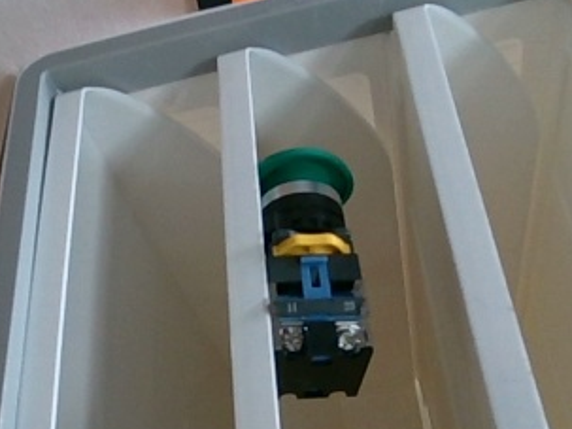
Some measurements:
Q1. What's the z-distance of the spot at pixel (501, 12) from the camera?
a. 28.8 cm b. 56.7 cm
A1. a

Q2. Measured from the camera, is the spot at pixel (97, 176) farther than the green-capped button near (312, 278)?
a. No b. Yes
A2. b

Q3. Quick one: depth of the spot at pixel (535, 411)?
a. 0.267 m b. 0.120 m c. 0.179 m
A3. c

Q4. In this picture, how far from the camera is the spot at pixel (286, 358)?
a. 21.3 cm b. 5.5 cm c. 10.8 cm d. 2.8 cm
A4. a

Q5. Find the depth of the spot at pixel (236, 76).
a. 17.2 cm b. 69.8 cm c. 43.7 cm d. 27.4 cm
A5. d

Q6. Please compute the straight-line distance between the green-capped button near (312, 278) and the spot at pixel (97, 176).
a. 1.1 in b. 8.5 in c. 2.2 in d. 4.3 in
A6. d

